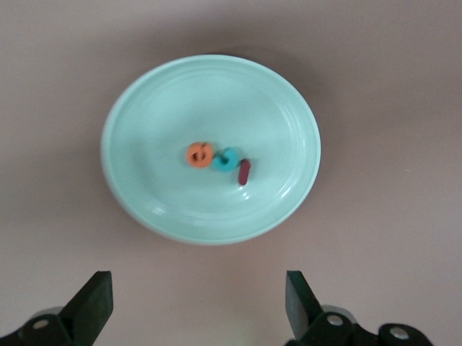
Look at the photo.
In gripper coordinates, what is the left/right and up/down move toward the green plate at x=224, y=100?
right by 1.5 centimetres; up by 11.0 centimetres
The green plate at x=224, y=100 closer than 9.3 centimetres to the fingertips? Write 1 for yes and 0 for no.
0
